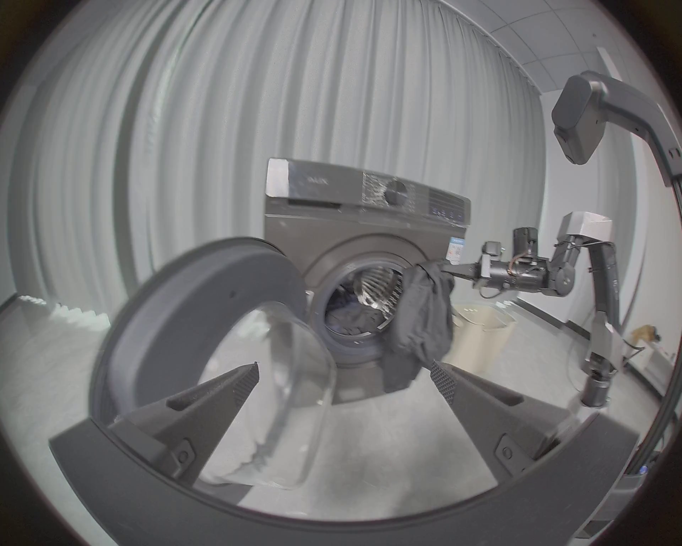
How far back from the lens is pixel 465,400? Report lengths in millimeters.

62mm

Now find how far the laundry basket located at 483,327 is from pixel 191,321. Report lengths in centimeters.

104.0cm

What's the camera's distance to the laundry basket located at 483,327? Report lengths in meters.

0.729m

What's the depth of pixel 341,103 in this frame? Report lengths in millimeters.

768mm

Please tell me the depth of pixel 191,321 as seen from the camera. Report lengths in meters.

0.117m

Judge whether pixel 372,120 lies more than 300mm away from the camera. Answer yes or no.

yes

